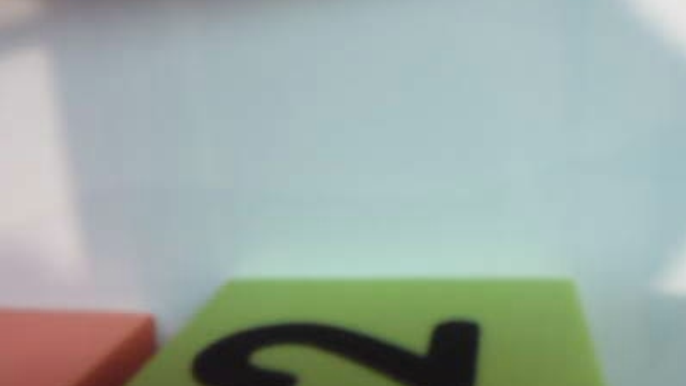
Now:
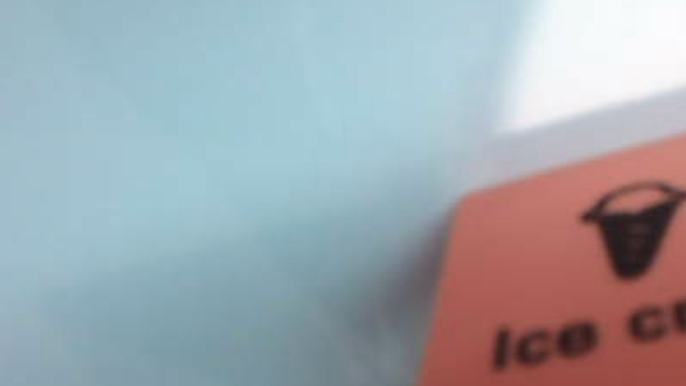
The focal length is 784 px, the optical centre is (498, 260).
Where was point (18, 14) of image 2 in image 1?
out of view
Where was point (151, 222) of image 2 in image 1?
out of view
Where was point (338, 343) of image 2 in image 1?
out of view
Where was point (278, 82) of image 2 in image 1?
out of view
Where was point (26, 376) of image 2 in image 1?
out of view
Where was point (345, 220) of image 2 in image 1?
out of view
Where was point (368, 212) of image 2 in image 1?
out of view
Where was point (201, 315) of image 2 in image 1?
out of view
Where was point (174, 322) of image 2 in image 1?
out of view
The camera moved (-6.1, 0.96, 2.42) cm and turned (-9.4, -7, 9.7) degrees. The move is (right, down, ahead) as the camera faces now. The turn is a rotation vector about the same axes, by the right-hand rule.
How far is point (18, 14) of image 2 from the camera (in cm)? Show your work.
In image 1: out of view, so can't triangulate
Depth ≈ 9.2 cm
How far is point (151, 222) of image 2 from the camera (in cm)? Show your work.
In image 1: out of view, so can't triangulate
Depth ≈ 10.4 cm
